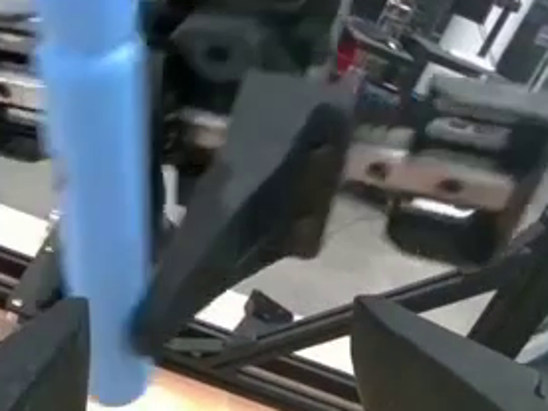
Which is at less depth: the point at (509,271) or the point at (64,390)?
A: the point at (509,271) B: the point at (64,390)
B
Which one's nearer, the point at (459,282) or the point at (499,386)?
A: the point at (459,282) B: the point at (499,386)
B
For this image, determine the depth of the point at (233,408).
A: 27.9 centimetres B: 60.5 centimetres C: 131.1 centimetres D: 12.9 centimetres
B
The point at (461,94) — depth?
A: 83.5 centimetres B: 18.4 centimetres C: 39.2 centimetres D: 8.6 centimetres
B
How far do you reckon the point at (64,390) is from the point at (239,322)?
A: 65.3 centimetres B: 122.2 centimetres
A
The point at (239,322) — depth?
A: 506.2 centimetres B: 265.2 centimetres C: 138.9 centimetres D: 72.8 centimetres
D
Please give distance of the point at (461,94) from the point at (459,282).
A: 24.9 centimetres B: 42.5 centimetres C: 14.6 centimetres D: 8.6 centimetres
B
